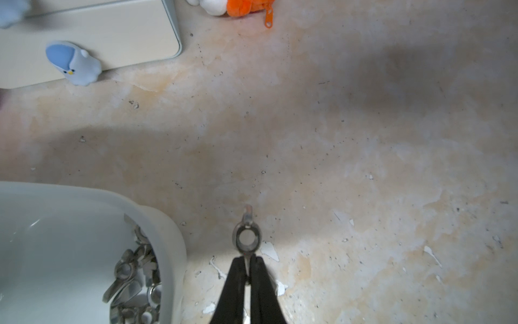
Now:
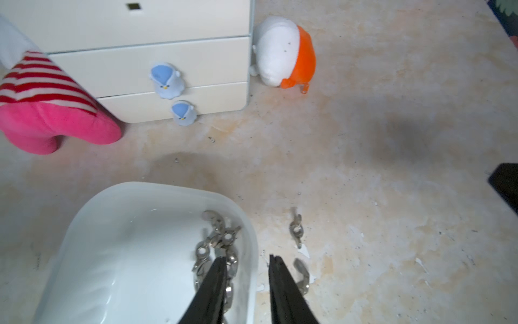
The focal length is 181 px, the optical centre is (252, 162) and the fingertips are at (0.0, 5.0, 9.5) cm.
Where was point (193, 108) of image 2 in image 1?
[88, 55]
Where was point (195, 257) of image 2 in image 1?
[114, 279]
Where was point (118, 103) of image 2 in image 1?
out of view
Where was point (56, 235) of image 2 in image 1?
out of view
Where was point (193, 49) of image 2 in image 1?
out of view
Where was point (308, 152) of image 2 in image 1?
[275, 112]
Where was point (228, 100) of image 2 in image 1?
[146, 38]
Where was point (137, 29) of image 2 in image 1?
out of view
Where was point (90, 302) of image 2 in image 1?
out of view
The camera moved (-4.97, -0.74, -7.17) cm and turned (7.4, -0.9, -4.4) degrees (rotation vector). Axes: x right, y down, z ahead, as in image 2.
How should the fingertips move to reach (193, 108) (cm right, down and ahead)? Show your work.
Same point in image 1: (88, 55)
Lens distortion: small
With the camera's turn undone = (88, 55) rotated by (-7.4, 0.9, 4.4) degrees = (111, 75)
Disparity in x = 111 - 193 = -82 px
Pixels from centre = 111 - 252 = -141 px
Depth = (focal length * move right - pixels from centre * move ahead) / disparity = (181 * (-4.97) - (-141) * (-7.17)) / (-82) = (-899.57 - 1010.97) / (-82) = -1910.54 / (-82) = 23.3 cm
Right of the camera ~ -7.6 cm
Down from the camera ~ -6.4 cm
From the fingertips = (right, down, depth) - fingertips = (-7.6, -6.4, 23.3) - (0.0, 5.0, 9.5) = (-7.6, -11.4, 13.8) cm
Between the fingers? no
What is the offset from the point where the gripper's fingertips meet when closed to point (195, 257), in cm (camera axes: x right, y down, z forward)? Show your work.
Same point in image 1: (114, 279)
Lens distortion: small
With the camera's turn undone = (114, 279) rotated by (-7.4, 0.9, 4.4) degrees = (95, 301)
Disparity in x = 95 - 195 = -100 px
Pixels from centre = 95 - 252 = -157 px
Depth = (focal length * move right - pixels from centre * move ahead) / disparity = (181 * (-4.97) - (-157) * (-7.17)) / (-100) = (-899.57 - 1125.69) / (-100) = -2025.26 / (-100) = 20.3 cm
Right of the camera ~ -6.4 cm
Down from the camera ~ 10.0 cm
From the fingertips = (right, down, depth) - fingertips = (-6.4, 10.0, 20.3) - (0.0, 5.0, 9.5) = (-6.4, 5.0, 10.8) cm
Between the fingers? no
